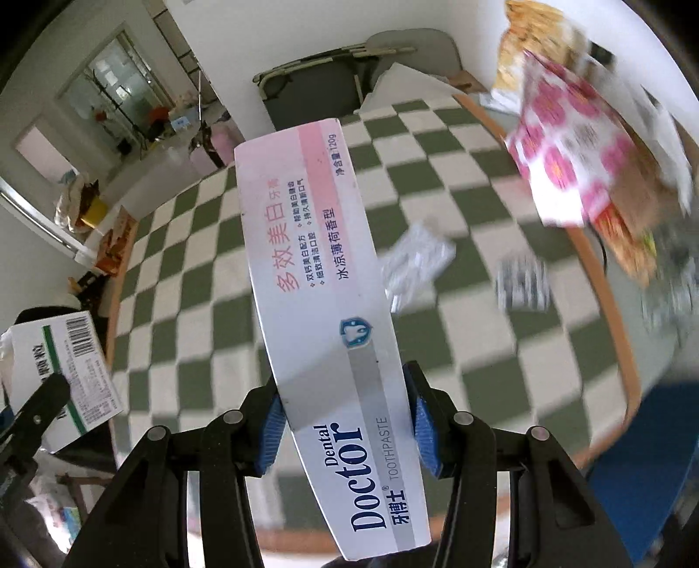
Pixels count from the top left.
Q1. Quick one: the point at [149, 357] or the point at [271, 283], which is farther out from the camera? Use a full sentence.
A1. Between the point at [271, 283] and the point at [149, 357], the more distant from the lens is the point at [149, 357].

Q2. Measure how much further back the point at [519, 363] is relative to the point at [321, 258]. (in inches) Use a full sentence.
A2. Measured from the camera, the point at [519, 363] sits behind the point at [321, 258] by 5.9 inches.

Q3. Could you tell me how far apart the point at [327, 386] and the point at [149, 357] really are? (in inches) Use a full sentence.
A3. A straight line from the point at [327, 386] to the point at [149, 357] would be 16.7 inches long.

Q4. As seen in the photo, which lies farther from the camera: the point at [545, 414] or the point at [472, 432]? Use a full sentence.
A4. Of the point at [545, 414] and the point at [472, 432], the one with the larger depth is the point at [545, 414].

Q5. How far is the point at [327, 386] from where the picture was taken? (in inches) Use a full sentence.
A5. The point at [327, 386] appears at a camera distance of 3.7 inches.

